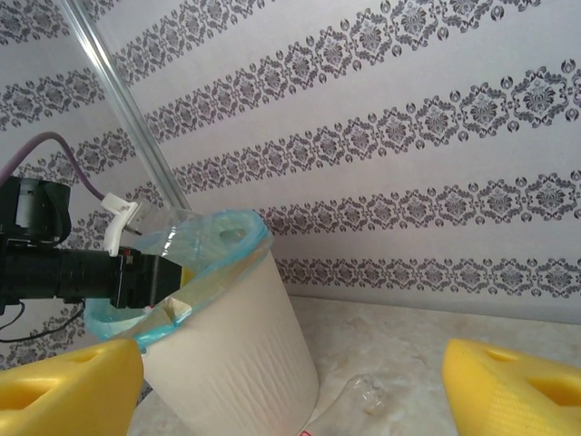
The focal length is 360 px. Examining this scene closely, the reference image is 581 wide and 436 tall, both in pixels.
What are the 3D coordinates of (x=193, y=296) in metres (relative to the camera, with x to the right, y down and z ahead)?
(-0.105, 0.081, 0.387)

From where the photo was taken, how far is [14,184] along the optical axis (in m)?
0.35

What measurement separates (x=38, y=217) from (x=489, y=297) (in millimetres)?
646

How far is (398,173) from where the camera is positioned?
568mm

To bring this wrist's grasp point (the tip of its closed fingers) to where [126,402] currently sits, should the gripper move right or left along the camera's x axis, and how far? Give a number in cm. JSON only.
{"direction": "left", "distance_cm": 4.1}

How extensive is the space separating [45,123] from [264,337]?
0.60 meters

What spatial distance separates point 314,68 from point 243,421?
0.52 metres

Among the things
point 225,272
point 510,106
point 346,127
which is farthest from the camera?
point 346,127

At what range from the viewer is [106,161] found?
30.59 inches

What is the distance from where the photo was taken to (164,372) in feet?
1.40

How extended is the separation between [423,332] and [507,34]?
1.502 feet

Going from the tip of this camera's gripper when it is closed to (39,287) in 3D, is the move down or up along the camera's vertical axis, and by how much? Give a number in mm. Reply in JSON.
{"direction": "down", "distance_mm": 29}

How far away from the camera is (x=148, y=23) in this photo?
0.67 meters

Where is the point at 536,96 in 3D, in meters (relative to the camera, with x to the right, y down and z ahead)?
(0.294, -0.150, 0.424)

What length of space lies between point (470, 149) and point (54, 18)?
2.674 ft

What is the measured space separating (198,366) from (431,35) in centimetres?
49.8

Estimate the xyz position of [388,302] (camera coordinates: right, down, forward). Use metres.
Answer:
(0.198, 0.163, 0.720)

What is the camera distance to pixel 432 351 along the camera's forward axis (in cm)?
57.3

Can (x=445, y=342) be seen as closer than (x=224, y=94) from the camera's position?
Yes

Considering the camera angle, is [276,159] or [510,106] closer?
[510,106]

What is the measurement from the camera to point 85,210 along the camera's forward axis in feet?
2.43

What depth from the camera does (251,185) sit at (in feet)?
2.47

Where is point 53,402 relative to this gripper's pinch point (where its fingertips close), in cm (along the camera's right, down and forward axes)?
(-4.2, -0.4, -3.1)

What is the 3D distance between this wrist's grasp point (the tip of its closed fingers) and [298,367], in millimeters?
467

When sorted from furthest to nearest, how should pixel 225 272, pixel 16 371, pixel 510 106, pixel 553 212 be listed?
1. pixel 553 212
2. pixel 510 106
3. pixel 225 272
4. pixel 16 371

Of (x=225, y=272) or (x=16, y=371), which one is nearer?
(x=16, y=371)

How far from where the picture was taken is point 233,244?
1.986 ft
